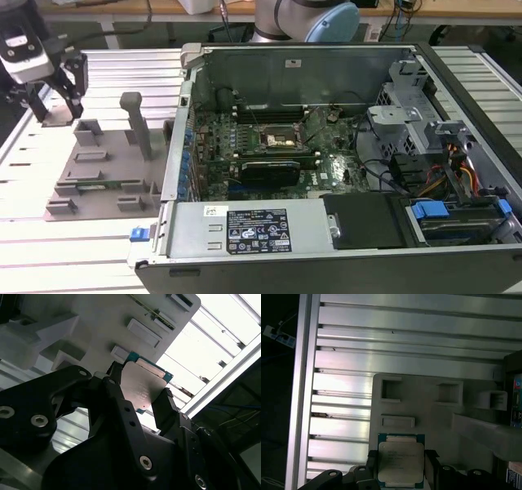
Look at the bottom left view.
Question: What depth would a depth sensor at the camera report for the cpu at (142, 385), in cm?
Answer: 15.1 cm

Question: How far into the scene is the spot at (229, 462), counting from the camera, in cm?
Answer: 9.1 cm

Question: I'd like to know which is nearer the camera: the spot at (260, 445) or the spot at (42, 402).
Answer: The spot at (42, 402)

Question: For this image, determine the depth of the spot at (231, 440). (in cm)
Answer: 143.7 cm

